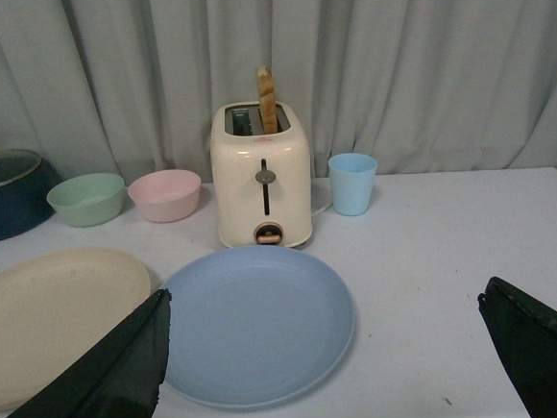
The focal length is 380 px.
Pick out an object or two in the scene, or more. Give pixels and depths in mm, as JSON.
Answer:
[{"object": "light blue plate", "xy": [251, 324], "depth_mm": 433}, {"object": "beige plate", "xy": [49, 316], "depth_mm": 451}]

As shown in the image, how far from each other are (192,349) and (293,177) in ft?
0.768

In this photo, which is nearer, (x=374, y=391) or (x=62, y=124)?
(x=374, y=391)

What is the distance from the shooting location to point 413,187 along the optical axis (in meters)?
0.709

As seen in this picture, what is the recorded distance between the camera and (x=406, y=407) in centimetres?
34.8

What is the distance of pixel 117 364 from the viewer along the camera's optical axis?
78mm

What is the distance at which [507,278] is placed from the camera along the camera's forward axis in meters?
0.494

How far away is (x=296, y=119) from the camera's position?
55.0 centimetres

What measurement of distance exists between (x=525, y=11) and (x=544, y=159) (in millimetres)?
295

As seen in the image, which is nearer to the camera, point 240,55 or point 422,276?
point 422,276

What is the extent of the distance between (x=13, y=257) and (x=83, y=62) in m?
0.321

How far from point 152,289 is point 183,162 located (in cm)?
28.2

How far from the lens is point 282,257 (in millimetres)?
507

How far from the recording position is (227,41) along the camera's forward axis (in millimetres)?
586

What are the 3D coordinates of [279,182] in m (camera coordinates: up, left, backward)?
(0.034, -0.002, -0.483)

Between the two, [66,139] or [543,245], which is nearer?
[543,245]

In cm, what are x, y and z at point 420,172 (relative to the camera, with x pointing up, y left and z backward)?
(7.3, -28.2, -75.7)

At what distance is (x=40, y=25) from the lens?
558mm
